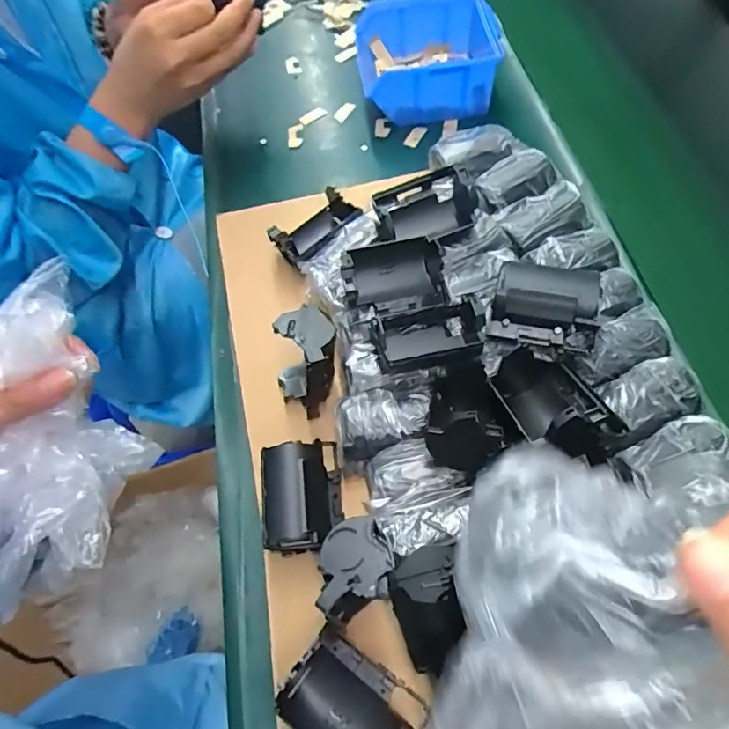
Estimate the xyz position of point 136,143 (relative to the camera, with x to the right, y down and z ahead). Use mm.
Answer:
(-221, -214, 490)

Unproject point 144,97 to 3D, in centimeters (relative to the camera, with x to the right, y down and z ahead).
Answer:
(-20.6, -25.1, 47.5)

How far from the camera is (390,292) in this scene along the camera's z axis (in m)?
0.36

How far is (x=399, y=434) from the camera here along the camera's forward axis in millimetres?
324

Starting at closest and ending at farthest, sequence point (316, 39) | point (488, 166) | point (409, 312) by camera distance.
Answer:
point (409, 312) → point (488, 166) → point (316, 39)

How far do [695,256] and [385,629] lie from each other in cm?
85.6

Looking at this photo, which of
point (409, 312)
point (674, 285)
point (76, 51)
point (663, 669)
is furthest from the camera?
point (674, 285)

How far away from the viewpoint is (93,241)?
1.679 ft

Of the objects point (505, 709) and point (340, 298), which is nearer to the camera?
point (505, 709)

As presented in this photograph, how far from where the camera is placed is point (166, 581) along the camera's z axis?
2.961 ft

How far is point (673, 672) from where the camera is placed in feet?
0.43

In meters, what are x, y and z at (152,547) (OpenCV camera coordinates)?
(-0.387, 0.334, 0.925)

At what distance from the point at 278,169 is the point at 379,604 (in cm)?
40.9

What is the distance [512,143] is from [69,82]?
0.45 m

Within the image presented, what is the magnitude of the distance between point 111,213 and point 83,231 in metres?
0.04

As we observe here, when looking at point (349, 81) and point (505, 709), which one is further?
point (349, 81)

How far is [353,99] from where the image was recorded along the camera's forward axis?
1.807ft

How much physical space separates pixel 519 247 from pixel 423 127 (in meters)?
0.21

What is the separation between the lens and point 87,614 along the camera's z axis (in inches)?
34.05

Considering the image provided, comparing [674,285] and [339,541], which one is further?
[674,285]

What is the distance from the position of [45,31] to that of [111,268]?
26.7 cm

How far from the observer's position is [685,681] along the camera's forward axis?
5.13 inches

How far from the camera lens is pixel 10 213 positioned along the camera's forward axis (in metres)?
0.47
